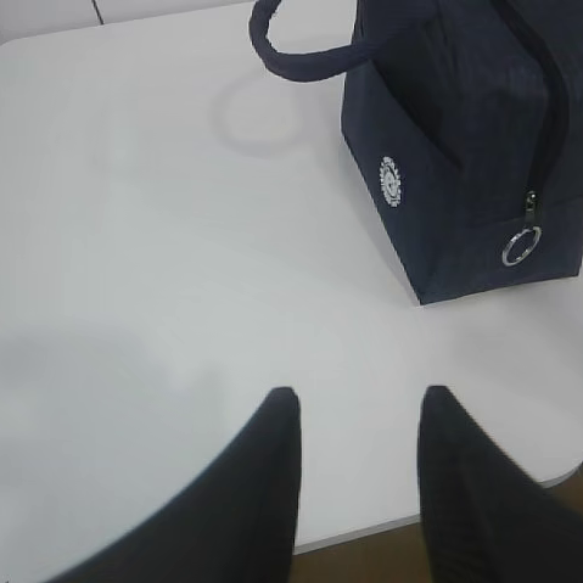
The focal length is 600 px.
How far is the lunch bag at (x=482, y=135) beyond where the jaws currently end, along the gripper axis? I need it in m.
0.214 metres
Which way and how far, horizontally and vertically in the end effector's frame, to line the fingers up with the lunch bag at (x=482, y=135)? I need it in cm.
6.5 centimetres to the right, 3.1 centimetres up
